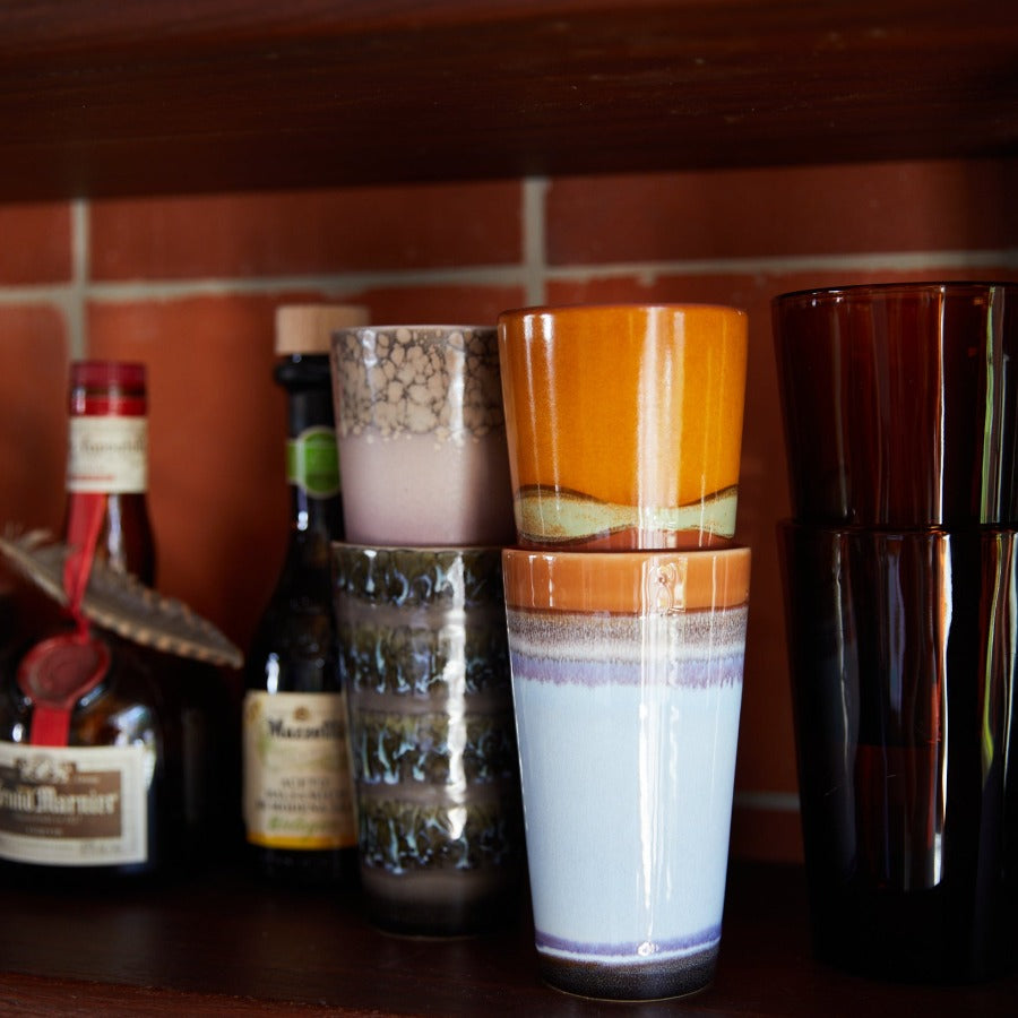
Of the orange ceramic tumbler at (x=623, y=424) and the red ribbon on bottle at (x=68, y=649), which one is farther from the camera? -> The red ribbon on bottle.
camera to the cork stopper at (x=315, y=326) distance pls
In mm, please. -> About 751 mm.
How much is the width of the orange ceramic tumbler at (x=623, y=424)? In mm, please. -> About 74 mm.
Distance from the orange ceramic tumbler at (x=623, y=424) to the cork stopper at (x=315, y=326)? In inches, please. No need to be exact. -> About 7 in.
